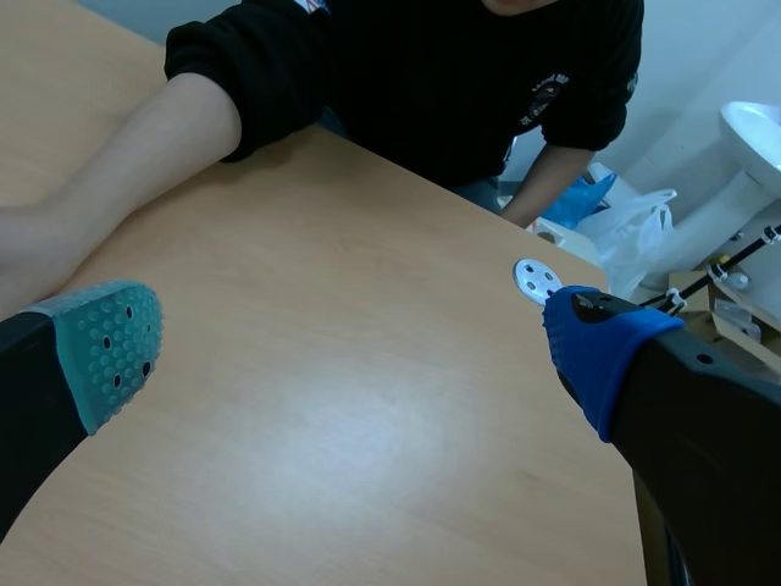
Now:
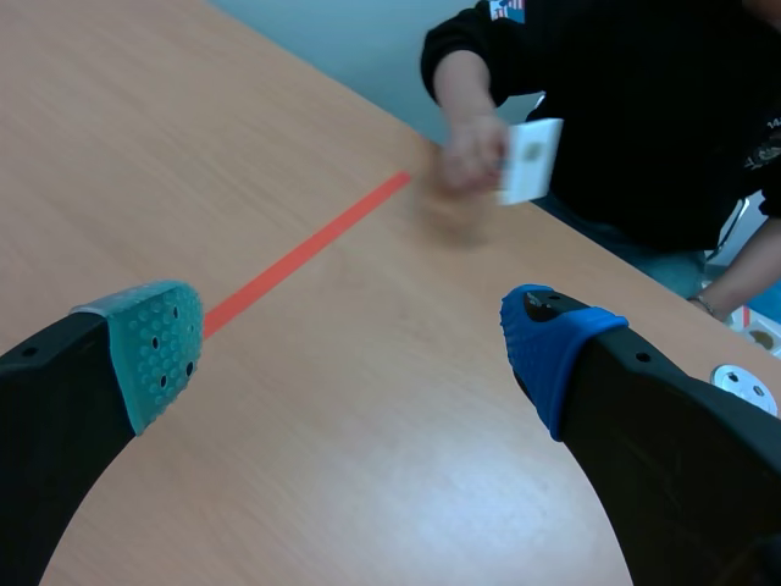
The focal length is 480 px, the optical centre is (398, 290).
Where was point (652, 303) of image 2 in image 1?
[460, 216]
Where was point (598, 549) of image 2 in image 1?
[446, 440]
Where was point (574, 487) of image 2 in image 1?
[417, 393]
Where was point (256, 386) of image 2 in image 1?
hidden
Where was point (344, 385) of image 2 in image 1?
[168, 349]
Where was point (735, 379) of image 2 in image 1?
[531, 269]
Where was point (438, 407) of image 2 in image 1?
[276, 349]
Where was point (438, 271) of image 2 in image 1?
[252, 213]
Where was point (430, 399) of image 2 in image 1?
[266, 344]
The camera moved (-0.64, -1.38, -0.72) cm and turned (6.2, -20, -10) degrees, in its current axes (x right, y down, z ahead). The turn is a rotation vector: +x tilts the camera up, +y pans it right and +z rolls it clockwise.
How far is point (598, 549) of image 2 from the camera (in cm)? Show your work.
In image 1: (446, 440)
Lens distortion: small
Without the rotation = (446, 440) rotated by (-6.2, 20, 10) degrees = (597, 540)
Parallax in y = 540 - 549 = -9 px, too small to triangulate
Depth ≈ 38.5 cm
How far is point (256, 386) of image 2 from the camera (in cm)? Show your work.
In image 1: hidden, so can't triangulate
Depth ≈ 40.0 cm
